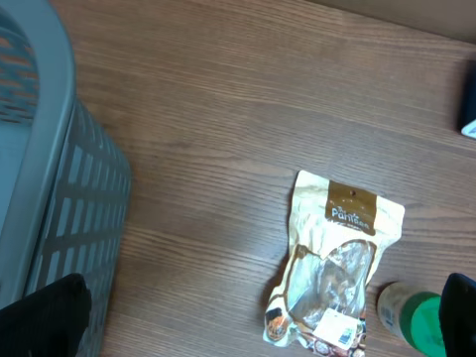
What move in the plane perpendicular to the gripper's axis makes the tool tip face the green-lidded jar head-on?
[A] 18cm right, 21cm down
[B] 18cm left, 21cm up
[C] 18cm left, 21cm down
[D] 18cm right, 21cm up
[A]

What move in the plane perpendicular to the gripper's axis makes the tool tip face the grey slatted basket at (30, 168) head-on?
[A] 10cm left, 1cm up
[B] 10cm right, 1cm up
[A]

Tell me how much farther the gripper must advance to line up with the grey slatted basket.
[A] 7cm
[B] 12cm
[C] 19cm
[A]

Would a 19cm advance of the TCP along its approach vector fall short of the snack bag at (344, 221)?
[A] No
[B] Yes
[B]

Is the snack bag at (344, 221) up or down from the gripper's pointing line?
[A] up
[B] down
[B]

